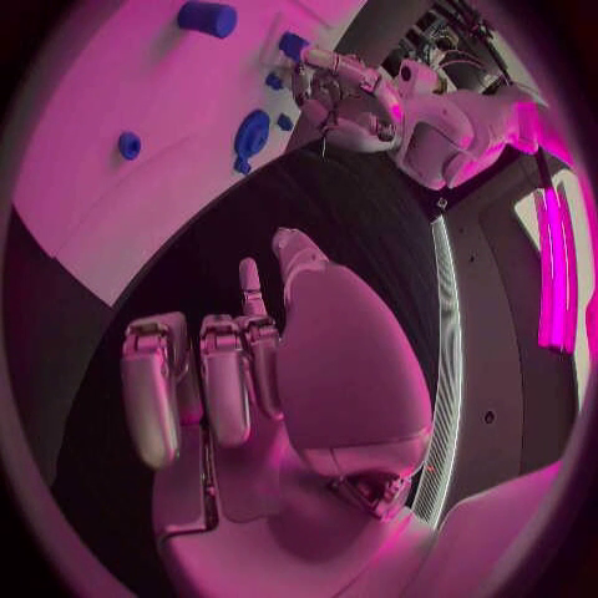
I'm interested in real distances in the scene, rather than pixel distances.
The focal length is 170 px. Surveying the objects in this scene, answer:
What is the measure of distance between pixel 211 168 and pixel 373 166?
6.066ft

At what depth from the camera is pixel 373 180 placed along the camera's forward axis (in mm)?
1326

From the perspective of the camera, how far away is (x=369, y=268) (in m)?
0.952

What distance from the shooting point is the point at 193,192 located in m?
0.177

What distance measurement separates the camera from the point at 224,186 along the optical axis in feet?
0.768

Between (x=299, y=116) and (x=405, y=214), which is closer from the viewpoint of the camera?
(x=299, y=116)

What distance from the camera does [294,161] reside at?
89.0 centimetres

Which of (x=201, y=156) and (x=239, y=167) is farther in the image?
(x=239, y=167)

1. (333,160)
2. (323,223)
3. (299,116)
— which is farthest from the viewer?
(333,160)

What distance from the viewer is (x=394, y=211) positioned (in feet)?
4.442

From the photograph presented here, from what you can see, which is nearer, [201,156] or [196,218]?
[201,156]

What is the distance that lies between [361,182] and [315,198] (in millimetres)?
634

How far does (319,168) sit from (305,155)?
0.119 metres

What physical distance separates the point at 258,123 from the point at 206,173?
0.280ft

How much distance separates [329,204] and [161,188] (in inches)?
36.84

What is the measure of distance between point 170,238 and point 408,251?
1.632 metres

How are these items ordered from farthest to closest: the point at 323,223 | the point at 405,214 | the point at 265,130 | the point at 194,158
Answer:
the point at 405,214, the point at 323,223, the point at 265,130, the point at 194,158

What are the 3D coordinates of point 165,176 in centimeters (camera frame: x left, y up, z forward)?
(12.7, 9.6, 11.8)

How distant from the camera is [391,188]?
1500mm

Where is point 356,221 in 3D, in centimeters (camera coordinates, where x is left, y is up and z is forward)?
(-40.7, 40.6, 100.7)

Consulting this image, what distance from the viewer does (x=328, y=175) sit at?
1.005 m

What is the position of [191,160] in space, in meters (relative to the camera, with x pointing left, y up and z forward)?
(0.111, 0.120, 0.137)

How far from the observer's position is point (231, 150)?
0.185 m
